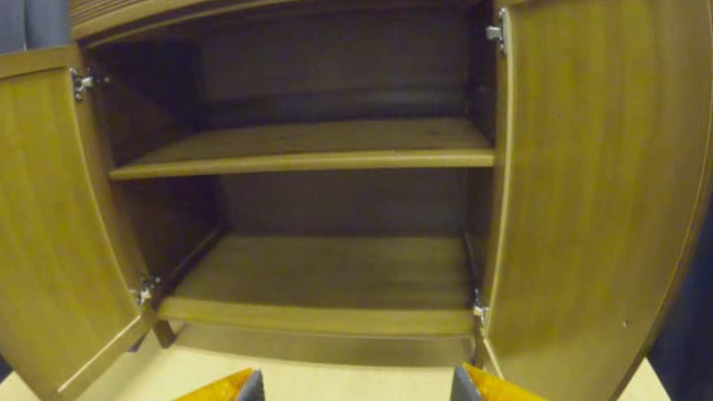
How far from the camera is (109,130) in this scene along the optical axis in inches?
19.91

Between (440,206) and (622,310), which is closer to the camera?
(622,310)

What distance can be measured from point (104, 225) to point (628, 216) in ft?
2.031

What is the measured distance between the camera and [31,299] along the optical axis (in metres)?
0.375

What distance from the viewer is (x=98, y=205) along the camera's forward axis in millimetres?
493

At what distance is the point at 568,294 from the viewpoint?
0.935 ft

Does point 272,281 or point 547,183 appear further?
point 272,281

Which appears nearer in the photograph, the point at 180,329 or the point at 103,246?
the point at 103,246

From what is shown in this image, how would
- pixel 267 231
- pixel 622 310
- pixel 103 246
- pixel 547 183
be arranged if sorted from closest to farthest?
pixel 622 310
pixel 547 183
pixel 103 246
pixel 267 231

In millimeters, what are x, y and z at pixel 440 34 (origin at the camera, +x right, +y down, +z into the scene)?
(145, -331, 634)

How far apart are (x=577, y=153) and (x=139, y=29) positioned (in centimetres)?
51.6

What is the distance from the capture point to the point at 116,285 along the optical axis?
52.9 centimetres

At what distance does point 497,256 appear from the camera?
467 mm

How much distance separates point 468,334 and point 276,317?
11.60 inches

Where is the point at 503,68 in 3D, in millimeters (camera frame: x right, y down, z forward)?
(154, -159, 379)

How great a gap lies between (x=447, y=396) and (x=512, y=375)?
174 millimetres

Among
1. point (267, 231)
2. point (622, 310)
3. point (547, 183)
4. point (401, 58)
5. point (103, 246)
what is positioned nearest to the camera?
point (622, 310)

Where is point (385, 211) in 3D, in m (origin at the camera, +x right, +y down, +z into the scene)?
(0.059, 0.026, 0.812)

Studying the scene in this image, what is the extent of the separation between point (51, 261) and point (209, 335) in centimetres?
37.0

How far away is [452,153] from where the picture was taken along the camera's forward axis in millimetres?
444

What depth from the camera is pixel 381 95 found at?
0.697 meters

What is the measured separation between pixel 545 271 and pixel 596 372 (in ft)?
0.424

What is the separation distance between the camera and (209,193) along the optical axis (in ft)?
2.717
